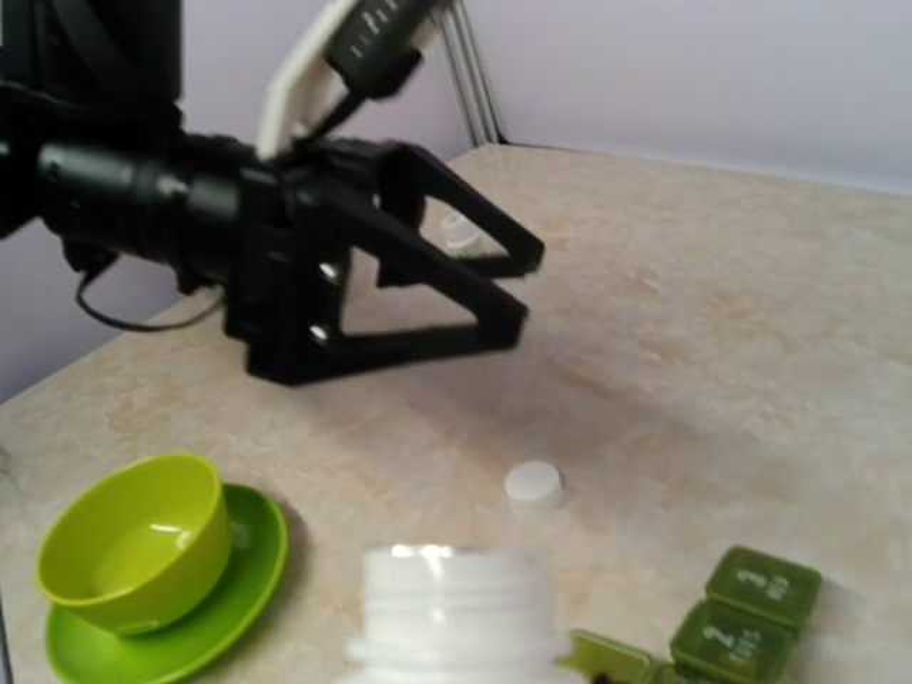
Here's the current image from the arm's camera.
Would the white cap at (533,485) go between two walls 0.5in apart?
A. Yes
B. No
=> B
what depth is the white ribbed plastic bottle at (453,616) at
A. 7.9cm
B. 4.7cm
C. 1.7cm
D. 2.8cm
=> A
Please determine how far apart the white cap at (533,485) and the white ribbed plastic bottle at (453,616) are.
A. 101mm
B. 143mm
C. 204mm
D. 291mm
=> D
